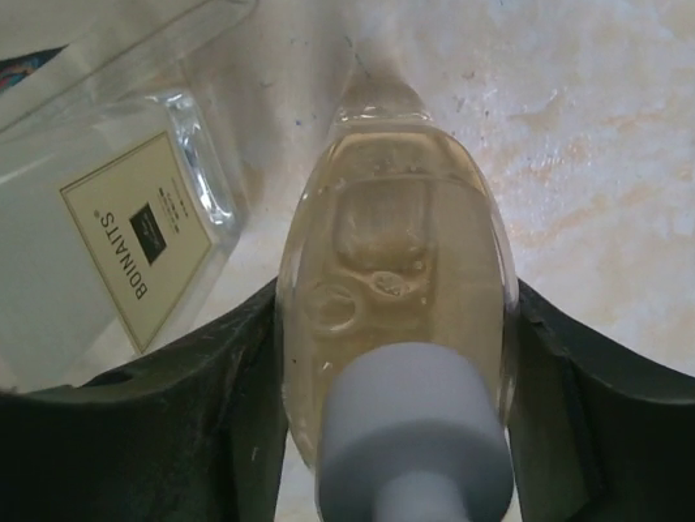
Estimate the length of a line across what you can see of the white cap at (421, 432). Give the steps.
Real span: about 3.1 cm
Endpoints: (321, 432), (502, 432)
Span in the image = 502 - 321 = 181 px
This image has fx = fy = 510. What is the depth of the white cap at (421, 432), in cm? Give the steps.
Depth = focal length * real span / span in the image = 510 * 3.1 / 181 = 8.7 cm
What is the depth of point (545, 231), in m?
0.260
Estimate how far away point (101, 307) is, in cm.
12.1
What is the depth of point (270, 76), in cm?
22.2
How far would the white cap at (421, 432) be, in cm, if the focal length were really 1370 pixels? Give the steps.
Depth = focal length * real span / span in the image = 1370 * 3.1 / 181 = 23.5 cm
